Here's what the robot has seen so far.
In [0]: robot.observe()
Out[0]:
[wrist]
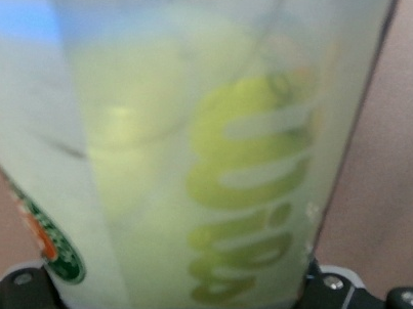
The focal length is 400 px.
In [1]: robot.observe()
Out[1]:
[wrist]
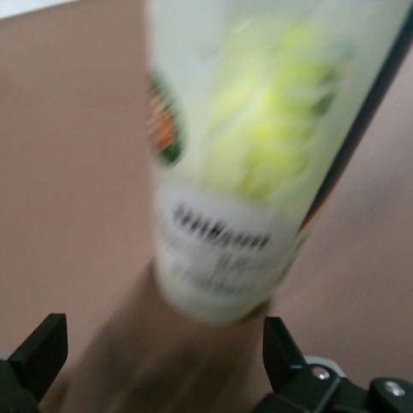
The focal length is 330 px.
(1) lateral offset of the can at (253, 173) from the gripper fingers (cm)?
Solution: 3.1 cm to the right
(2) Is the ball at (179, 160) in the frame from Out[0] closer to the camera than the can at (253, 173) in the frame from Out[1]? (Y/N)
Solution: Y
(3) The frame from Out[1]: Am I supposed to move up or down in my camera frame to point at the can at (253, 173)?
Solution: Up
